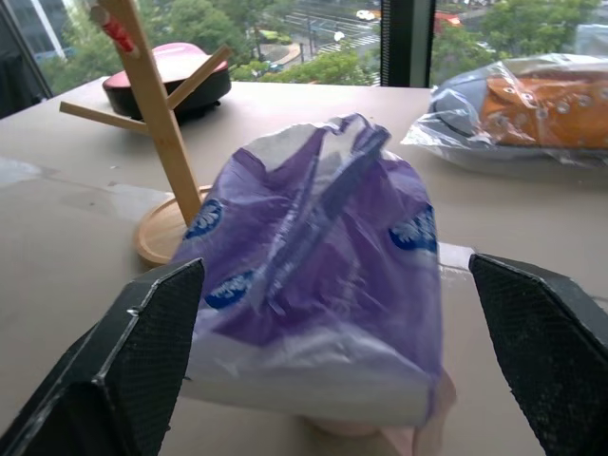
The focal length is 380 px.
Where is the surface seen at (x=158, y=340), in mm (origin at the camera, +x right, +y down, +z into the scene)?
(-27, 22, 73)

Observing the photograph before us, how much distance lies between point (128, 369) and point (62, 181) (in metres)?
0.495

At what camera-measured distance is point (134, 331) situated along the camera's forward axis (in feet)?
0.212

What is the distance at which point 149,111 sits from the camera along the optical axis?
0.892 feet

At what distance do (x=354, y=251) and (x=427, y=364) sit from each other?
5.0 cm

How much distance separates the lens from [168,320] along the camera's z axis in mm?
78

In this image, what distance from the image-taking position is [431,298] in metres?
0.137

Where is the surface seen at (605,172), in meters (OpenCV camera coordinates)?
(0.271, -0.049, 0.328)

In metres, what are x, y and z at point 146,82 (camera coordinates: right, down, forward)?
(-0.105, -0.101, 0.258)

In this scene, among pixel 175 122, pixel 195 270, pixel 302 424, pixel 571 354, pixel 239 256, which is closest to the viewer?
pixel 571 354

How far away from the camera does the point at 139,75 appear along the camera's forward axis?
0.254 meters

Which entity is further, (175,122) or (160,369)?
(175,122)

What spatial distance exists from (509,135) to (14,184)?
58.6cm

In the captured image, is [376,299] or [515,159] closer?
[376,299]

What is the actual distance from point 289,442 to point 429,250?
0.125 m

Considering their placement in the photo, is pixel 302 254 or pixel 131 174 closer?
pixel 302 254

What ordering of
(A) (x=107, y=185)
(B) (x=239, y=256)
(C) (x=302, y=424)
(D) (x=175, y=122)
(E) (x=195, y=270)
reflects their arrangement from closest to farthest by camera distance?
1. (E) (x=195, y=270)
2. (B) (x=239, y=256)
3. (C) (x=302, y=424)
4. (D) (x=175, y=122)
5. (A) (x=107, y=185)

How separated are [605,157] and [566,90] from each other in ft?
0.230

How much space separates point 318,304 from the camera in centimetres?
13.7

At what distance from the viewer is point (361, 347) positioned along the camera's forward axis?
12.0 cm

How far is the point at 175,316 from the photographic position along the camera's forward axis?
8.1cm

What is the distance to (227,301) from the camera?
0.133m

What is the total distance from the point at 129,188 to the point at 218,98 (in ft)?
0.788
